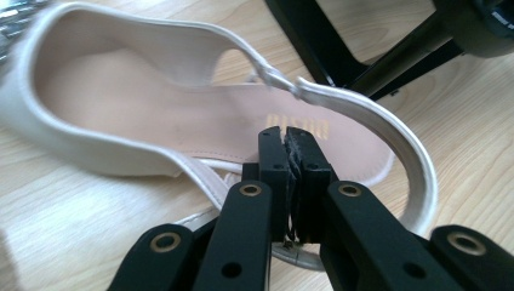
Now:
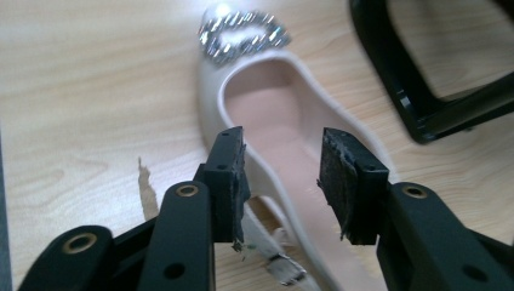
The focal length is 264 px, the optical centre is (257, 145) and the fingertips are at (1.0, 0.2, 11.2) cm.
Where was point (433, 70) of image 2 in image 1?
[351, 34]
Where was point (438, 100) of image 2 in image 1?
[361, 64]
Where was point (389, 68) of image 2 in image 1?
[303, 35]
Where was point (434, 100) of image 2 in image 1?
[358, 64]
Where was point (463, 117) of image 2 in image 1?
[382, 81]
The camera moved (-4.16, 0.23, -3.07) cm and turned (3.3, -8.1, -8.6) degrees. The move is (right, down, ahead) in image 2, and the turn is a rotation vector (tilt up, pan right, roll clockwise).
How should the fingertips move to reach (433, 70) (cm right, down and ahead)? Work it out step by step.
In image 1: (351, 34)
Lens distortion: small
Corrected for the turn = (351, 34) rotated by (-3.3, 8.1, 8.6) degrees = (408, 63)
Parallax in x = 408 - 433 = -25 px
Pixels from centre = 408 - 257 = 151 px
Depth = (focal length * move right - pixels from centre * move ahead) / parallax = (264 * (-4.16) - 151 * (-3.07)) / (-25) = (-1098.24 - (-463.57)) / (-25) = -634.67 / (-25) = 25.4 cm
Right of the camera ≈ 17.1 cm
Down from the camera ≈ -7.3 cm
Offset = (right, down, depth) - fingertips = (17.1, -7.3, 25.4) - (1.0, 0.2, 11.2) = (16.1, -7.5, 14.2) cm
Would closing now pinch that exact spot? no
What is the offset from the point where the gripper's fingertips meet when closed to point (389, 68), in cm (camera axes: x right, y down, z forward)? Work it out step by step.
In image 1: (303, 35)
Lens distortion: small
Corrected for the turn = (303, 35) rotated by (-3.3, 8.1, 8.6) degrees = (356, 59)
Parallax in x = 356 - 389 = -33 px
Pixels from centre = 356 - 257 = 99 px
Depth = (focal length * move right - pixels from centre * move ahead) / parallax = (264 * (-4.16) - 99 * (-3.07)) / (-33) = (-1098.24 - (-303.93)) / (-33) = -794.31 / (-33) = 24.1 cm
Right of the camera ≈ 12.2 cm
Down from the camera ≈ -7.1 cm
Offset = (right, down, depth) - fingertips = (12.2, -7.1, 24.1) - (1.0, 0.2, 11.2) = (11.2, -7.3, 12.9) cm
Would closing now pinch that exact spot? no
